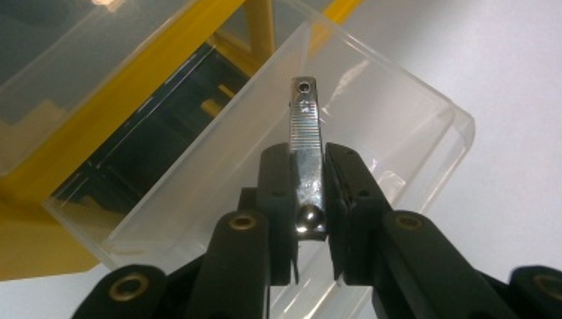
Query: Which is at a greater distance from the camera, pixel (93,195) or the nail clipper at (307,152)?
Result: Pixel (93,195) is the more distant one.
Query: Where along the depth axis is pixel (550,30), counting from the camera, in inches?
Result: The depth is 9.7 inches.
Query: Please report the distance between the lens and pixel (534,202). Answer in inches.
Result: 8.4 inches.
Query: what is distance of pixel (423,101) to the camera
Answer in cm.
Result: Depth: 12.2 centimeters.
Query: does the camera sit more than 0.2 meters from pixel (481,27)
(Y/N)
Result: Y.
